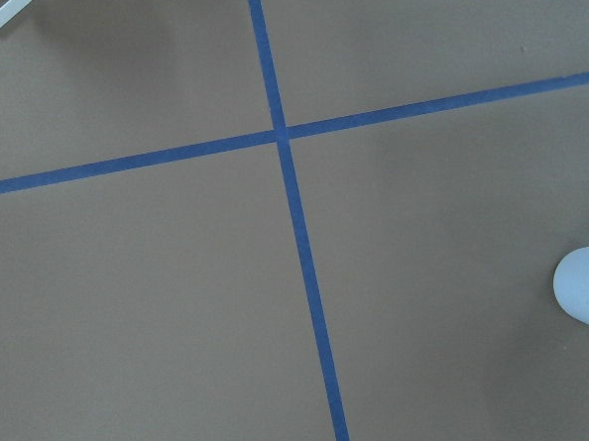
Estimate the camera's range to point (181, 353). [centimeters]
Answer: 35 centimeters.
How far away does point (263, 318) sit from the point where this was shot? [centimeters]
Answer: That's 35 centimeters.
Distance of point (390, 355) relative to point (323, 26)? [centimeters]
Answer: 26 centimeters or so.
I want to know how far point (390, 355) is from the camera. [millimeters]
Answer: Its depth is about 358 millimeters.
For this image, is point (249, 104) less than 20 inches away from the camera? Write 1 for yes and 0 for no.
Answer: 1
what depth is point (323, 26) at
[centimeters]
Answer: Its depth is about 37 centimeters.
